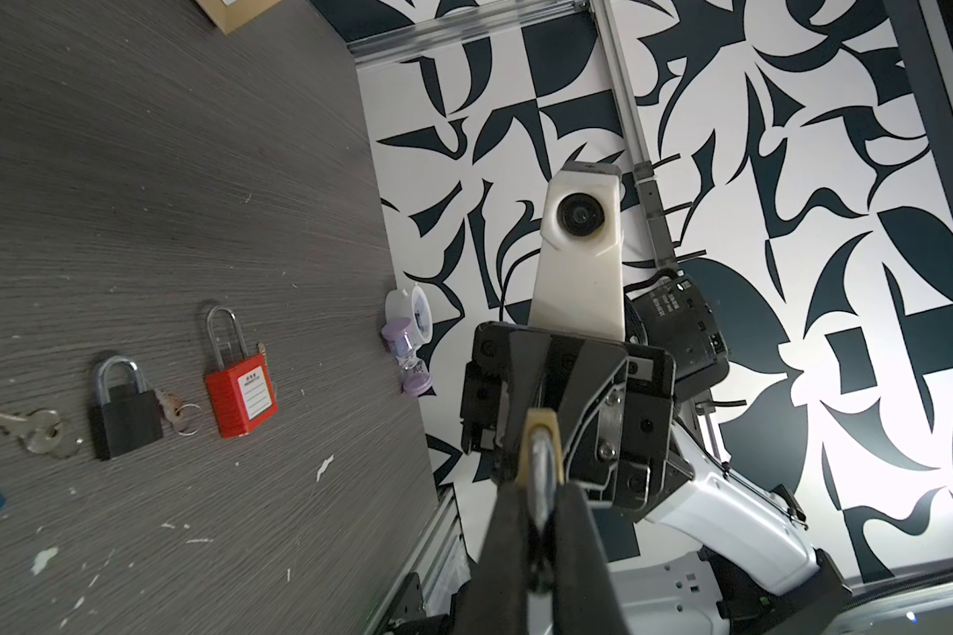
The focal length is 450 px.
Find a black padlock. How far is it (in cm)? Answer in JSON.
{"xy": [127, 419], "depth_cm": 24.9}
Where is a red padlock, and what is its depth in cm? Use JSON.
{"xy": [239, 388], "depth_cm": 32.3}
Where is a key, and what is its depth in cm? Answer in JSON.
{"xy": [37, 427], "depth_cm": 21.7}
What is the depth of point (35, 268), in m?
0.232
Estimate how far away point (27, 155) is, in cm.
23.9
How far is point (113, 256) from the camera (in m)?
0.273
